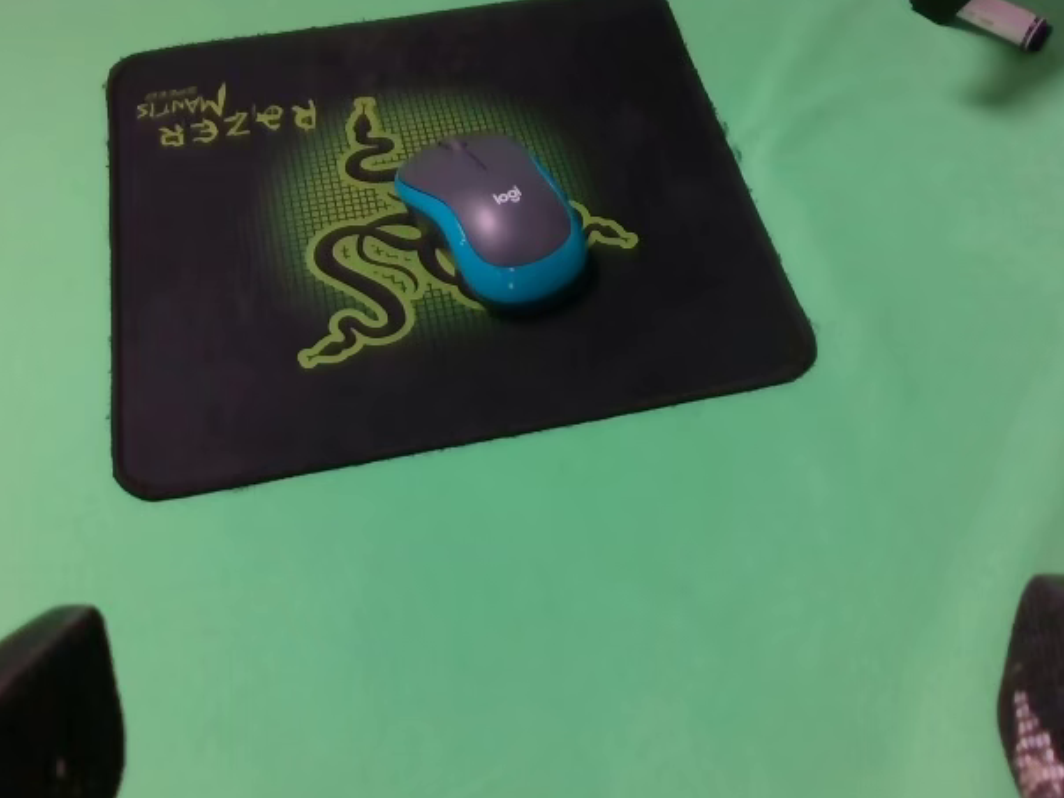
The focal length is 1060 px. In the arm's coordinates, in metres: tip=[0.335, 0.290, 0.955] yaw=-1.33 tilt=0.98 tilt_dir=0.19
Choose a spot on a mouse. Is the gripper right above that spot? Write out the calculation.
Mouse: at (494, 219)
Spot straight below the gripper: below the picture
Error right in the picture ≈ 0.005 m
Error up in the picture ≈ 0.246 m
Picture right, in the arm's axes = (cos(yaw), sin(yaw)) = (cos(-1.33), sin(-1.33)) = (0.238, -0.971)
Picture up, in the arm's axes = (-sin(yaw), cos(yaw)) = (0.971, 0.238)
Move = error right × picture right + error up × picture up = 0.005 × (0.238, -0.971) + 0.246 × (0.971, 0.238) = (0.240, 0.054) m
Goal = tip + move = (0.335, 0.290) + (0.240, 0.054) = (0.575, 0.344) m
Distance to move = √(0.240² + 0.054²) = 0.246 m
Lined up (within 0.02 m)? 0.246 ≥ 0.02, so no
